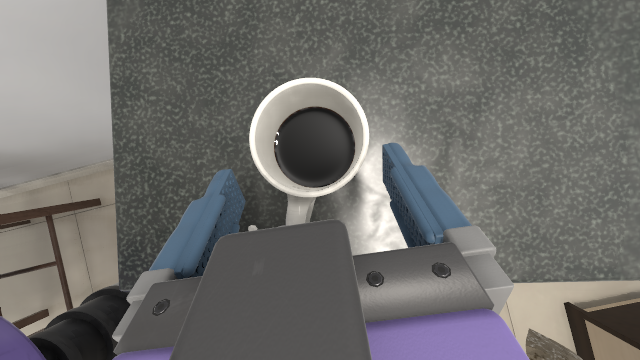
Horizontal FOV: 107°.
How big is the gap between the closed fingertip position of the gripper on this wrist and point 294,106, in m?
0.069

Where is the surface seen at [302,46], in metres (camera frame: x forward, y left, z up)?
(0.256, 0.019, 0.142)

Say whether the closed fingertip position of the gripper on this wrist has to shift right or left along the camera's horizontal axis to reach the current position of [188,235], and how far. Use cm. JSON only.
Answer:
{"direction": "left", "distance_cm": 5.1}

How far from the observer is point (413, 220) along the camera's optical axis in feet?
0.356

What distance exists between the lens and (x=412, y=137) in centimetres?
24.8

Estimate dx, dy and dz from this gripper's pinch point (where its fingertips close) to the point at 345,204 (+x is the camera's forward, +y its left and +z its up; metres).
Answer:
(0.094, -0.034, -0.029)

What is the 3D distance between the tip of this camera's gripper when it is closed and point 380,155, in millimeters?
118

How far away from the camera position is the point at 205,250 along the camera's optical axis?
0.109m

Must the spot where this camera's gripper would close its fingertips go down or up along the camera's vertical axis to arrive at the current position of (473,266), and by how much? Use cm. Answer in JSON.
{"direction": "down", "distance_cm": 3.0}

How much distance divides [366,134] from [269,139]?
0.264 ft

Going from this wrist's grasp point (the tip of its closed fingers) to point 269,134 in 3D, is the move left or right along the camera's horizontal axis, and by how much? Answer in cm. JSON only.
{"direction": "left", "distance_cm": 3.3}

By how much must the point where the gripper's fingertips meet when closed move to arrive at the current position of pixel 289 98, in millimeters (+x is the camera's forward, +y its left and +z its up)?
(19, 16, 56)

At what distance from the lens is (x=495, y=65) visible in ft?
0.799

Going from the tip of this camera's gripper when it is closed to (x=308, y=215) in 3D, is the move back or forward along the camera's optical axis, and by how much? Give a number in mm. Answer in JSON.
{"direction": "forward", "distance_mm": 59}

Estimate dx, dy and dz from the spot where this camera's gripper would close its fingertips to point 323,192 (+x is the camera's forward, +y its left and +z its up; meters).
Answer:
(0.000, -0.009, -0.012)

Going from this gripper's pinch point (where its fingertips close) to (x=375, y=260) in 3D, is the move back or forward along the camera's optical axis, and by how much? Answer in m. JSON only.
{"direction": "back", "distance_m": 0.088}

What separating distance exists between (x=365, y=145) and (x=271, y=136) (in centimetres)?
8.2

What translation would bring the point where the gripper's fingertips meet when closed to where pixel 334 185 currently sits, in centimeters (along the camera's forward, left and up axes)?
(0.0, -1.6, -0.7)

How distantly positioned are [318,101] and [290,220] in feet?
0.317

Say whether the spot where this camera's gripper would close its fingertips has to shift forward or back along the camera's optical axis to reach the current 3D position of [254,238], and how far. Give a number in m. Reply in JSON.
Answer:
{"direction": "back", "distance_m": 0.103}
